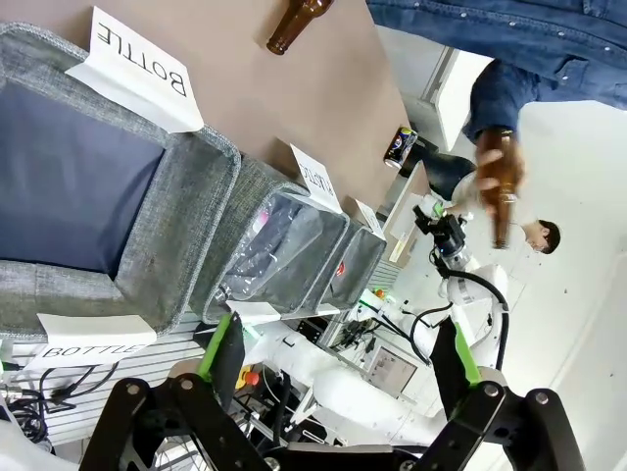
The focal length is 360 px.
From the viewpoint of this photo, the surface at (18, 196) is 245 mm away.
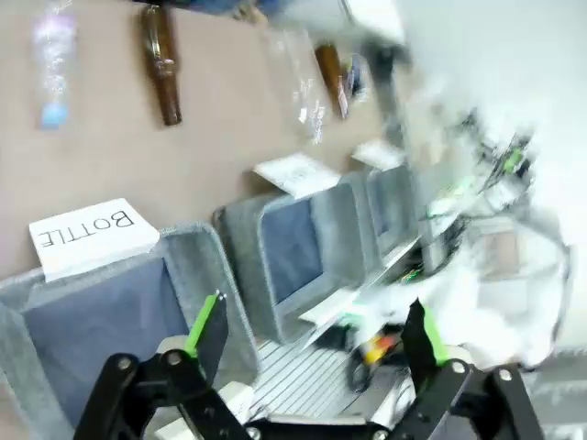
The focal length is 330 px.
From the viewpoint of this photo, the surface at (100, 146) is 363 mm away.
